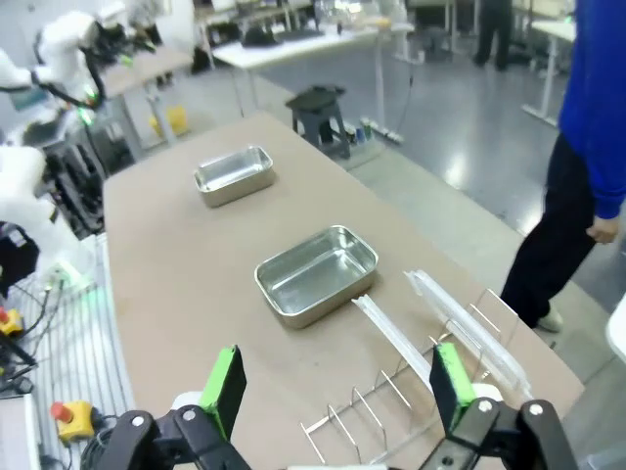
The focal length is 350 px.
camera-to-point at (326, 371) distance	494 mm
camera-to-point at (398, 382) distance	465 mm
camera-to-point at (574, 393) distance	388 mm
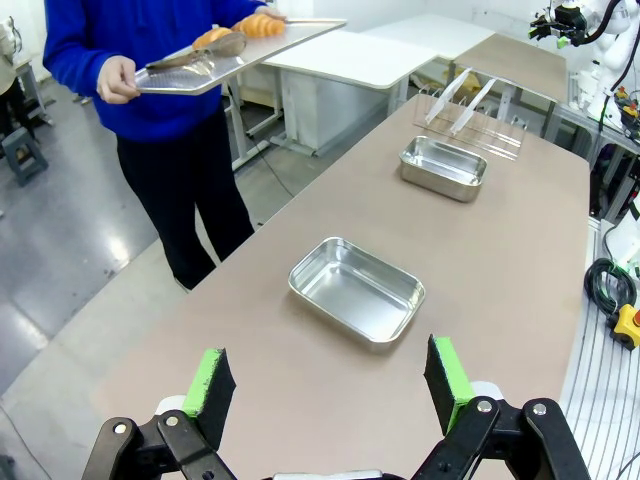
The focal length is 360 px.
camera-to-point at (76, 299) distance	1650 mm
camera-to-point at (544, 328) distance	520 mm
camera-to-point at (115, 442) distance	79 mm
